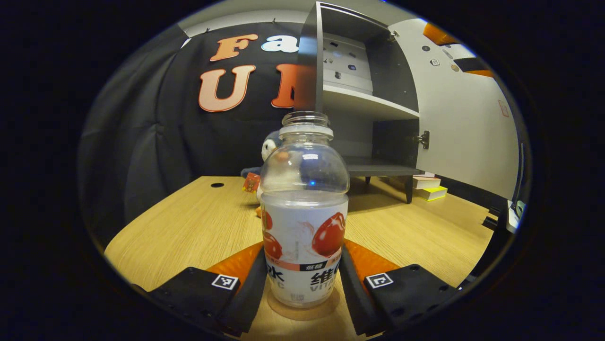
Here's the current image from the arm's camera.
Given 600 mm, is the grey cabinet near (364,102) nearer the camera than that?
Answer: Yes
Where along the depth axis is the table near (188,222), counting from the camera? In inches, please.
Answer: About 10.7 in
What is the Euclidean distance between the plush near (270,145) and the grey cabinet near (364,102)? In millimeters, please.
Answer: About 266 mm
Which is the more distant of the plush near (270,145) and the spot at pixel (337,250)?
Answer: The plush near (270,145)
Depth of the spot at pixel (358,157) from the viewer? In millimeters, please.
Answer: About 559 mm
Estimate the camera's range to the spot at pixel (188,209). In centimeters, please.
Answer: About 33.1 cm
